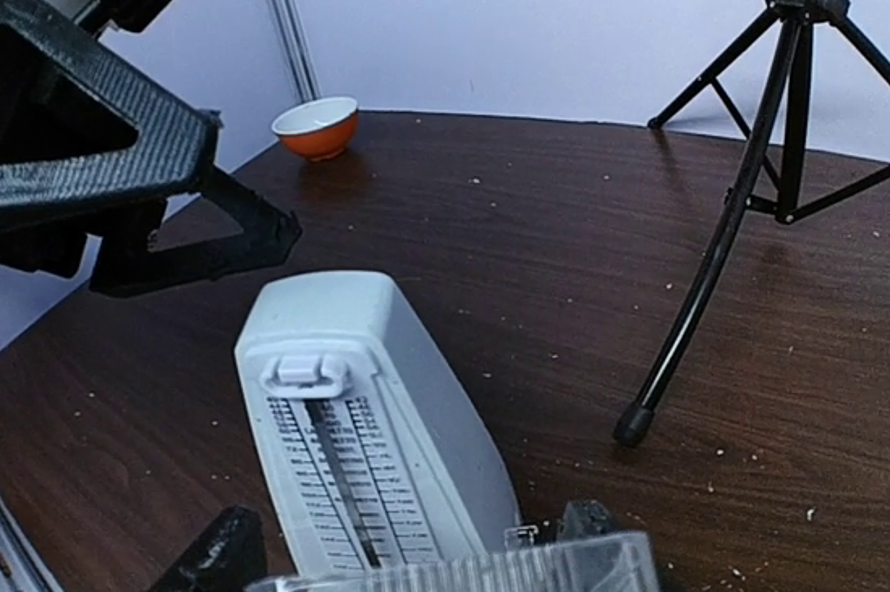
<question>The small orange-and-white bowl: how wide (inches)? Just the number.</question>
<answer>4.0</answer>
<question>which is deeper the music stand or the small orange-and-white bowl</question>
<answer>small orange-and-white bowl</answer>
